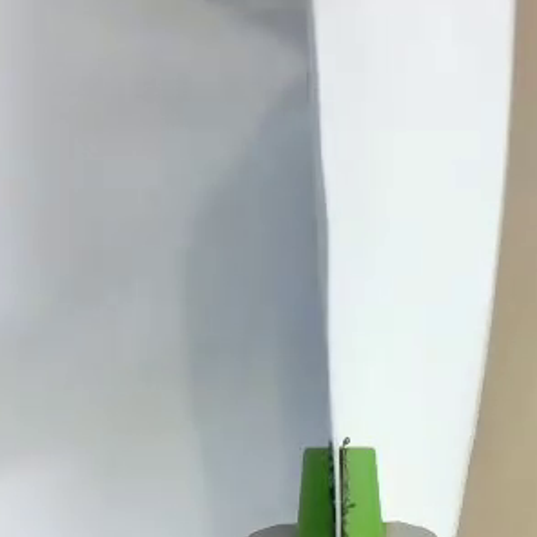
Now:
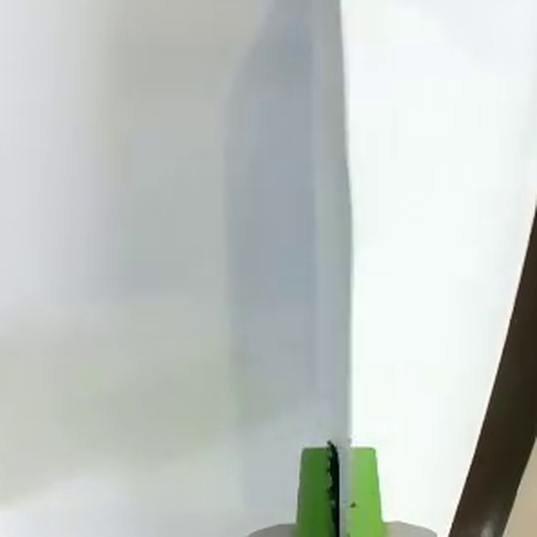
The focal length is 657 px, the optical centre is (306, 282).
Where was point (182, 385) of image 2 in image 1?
[68, 399]
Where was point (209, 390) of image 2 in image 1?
[96, 404]
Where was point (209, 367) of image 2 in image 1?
[93, 381]
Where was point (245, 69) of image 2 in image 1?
[104, 94]
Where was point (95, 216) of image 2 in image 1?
out of view
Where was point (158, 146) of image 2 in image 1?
[24, 168]
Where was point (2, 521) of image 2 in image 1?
out of view
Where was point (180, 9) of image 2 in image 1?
[37, 42]
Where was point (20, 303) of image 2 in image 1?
out of view
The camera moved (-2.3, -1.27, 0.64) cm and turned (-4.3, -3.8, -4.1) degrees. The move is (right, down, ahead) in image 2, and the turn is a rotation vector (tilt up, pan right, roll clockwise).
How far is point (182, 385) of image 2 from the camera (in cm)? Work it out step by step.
Match in image 1: (68, 399)
Lens distortion: too large to triangulate
Depth ≈ 17.1 cm
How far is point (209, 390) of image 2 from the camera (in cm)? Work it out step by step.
Match in image 1: (96, 404)
Lens distortion: too large to triangulate
Depth ≈ 17.8 cm
